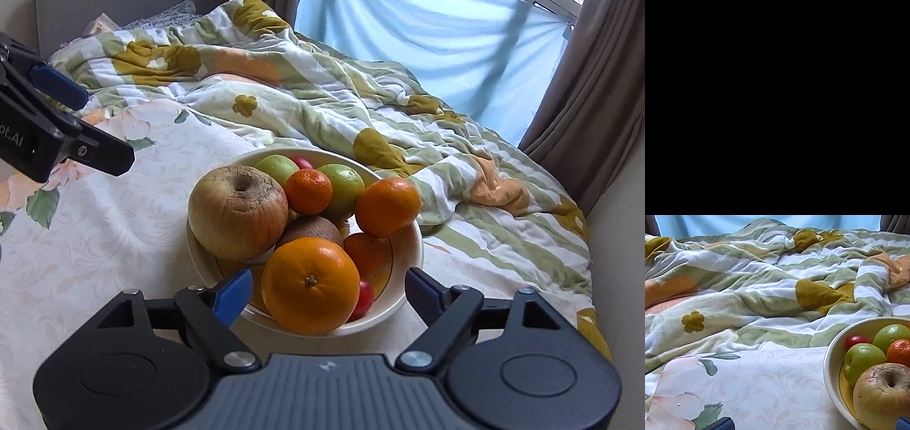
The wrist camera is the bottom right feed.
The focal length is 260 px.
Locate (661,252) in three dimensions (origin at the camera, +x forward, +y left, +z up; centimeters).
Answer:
(86.5, 43.3, 27.0)

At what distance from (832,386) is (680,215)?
4.786 feet

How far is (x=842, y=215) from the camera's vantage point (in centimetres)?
137.0

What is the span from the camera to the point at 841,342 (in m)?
0.316

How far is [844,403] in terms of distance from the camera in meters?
0.270

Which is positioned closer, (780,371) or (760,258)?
(780,371)

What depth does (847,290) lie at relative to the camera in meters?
0.763

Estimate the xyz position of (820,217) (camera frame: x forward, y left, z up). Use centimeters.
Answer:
(137.9, -22.6, 60.5)

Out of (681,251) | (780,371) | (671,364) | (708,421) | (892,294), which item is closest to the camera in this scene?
(708,421)

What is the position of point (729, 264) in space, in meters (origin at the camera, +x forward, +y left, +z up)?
(0.867, 0.169, 0.202)

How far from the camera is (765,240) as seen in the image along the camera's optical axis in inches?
42.01

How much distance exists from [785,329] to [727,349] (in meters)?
0.156

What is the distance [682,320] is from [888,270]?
64.4 centimetres

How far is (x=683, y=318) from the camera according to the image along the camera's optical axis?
26.75 inches

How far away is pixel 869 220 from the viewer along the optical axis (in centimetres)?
138.7

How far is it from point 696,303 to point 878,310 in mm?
490

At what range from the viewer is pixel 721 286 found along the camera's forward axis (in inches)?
32.70

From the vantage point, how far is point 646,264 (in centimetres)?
86.8

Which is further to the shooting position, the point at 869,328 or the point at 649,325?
the point at 649,325

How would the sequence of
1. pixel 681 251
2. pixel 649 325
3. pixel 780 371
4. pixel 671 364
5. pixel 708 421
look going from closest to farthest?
pixel 708 421 < pixel 780 371 < pixel 671 364 < pixel 649 325 < pixel 681 251

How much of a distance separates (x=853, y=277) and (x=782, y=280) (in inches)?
9.41

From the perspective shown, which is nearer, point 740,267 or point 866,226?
point 740,267

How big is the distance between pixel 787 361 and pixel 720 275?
594 mm
